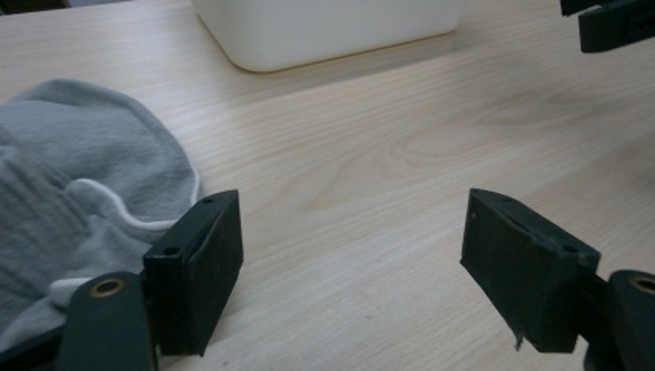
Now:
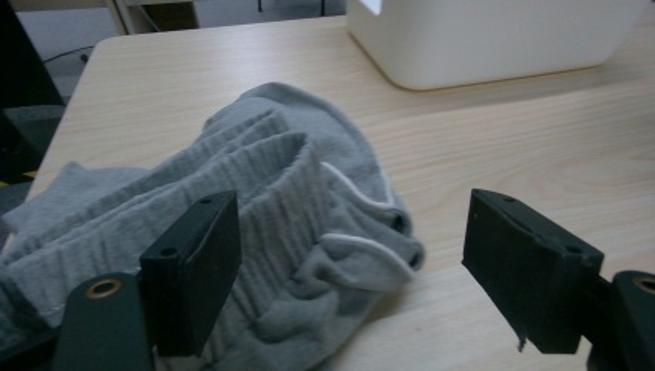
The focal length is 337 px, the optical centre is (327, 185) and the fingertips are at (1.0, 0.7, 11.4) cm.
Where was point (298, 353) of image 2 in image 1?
out of view
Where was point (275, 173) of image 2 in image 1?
out of view
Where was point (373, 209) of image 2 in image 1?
[143, 231]
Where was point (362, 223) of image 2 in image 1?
[128, 252]
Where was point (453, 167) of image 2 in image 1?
[295, 155]
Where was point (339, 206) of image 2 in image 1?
[94, 236]
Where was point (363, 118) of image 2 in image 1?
[200, 110]
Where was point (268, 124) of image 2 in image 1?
out of view
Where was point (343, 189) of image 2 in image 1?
[111, 210]
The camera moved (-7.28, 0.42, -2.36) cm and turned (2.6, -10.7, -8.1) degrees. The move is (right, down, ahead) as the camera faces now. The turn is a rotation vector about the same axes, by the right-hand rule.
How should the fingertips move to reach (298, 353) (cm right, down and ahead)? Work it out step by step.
Match in image 1: out of view, so can't triangulate
Depth by eye ~ 14.0 cm
Right of the camera = (x - centre x) * depth / focal length = (298 - 327) * 14.0 / 337 = -1.2 cm
Down from the camera = (y - centre y) * depth / focal length = (353 - 185) * 14.0 / 337 = 7.0 cm
From the fingertips = (right, down, depth) - fingertips = (-1.2, 7.0, 14.0) - (1.0, 0.7, 11.4) = (-2.2, 6.3, 2.6) cm
Between the fingers? no
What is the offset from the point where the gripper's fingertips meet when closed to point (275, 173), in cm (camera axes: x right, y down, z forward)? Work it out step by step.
Match in image 1: out of view, so can't triangulate
Depth by eye ~ 16.2 cm
Right of the camera = (x - centre x) * depth / focal length = (275 - 327) * 16.2 / 337 = -2.5 cm
Down from the camera = (y - centre y) * depth / focal length = (173 - 185) * 16.2 / 337 = -0.6 cm
From the fingertips = (right, down, depth) - fingertips = (-2.5, -0.6, 16.2) - (1.0, 0.7, 11.4) = (-3.5, -1.3, 4.8) cm
Between the fingers? no
